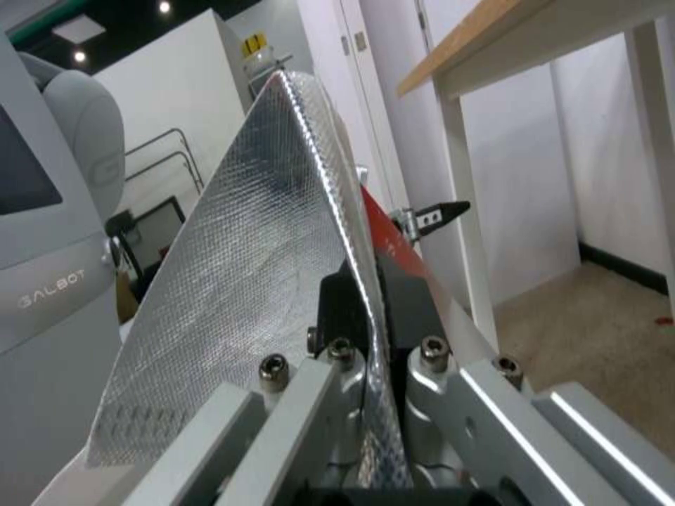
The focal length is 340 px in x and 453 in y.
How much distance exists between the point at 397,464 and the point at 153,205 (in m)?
3.184

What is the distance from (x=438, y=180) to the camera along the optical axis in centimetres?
124.4

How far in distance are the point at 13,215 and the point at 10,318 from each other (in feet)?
0.173

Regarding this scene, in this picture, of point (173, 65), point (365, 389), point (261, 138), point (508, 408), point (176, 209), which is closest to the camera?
point (508, 408)

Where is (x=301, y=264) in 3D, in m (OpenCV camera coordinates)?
(-0.018, 0.003, 0.168)

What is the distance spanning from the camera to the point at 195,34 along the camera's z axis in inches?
110.48

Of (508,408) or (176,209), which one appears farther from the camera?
(176,209)

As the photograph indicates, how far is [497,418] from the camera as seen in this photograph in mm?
69

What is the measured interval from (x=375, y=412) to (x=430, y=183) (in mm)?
1222

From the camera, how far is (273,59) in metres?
3.586

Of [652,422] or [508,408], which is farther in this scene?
[652,422]

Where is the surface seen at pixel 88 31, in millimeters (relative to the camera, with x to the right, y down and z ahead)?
(-2979, -2010, 3990)

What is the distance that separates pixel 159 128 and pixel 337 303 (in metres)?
3.239

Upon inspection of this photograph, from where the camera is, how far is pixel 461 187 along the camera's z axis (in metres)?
0.845

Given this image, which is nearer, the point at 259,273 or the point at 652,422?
the point at 259,273

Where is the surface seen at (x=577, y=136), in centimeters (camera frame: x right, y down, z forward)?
(85.8, -32.0, 120.0)

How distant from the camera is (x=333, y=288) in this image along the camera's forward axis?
0.118 m

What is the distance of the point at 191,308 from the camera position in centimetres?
16.4

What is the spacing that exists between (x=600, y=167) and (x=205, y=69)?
110.32 inches

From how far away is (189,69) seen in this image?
2.830 m

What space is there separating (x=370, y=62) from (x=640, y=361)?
3.207 ft

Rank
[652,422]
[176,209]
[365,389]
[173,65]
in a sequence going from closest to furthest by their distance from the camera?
[365,389] < [652,422] < [176,209] < [173,65]

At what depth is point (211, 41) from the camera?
2.823m
